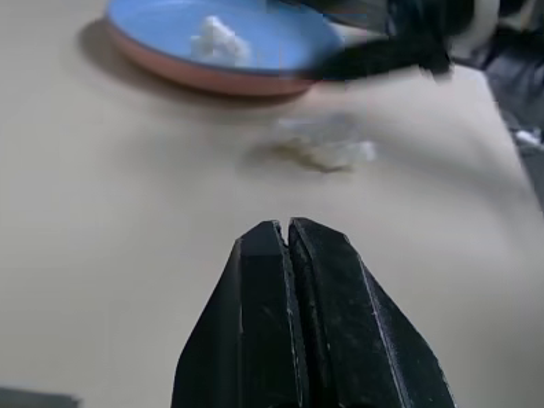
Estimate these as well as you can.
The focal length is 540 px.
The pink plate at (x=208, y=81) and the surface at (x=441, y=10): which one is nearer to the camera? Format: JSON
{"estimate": "surface at (x=441, y=10)"}
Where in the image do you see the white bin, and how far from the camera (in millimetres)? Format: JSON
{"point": null, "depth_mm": null}
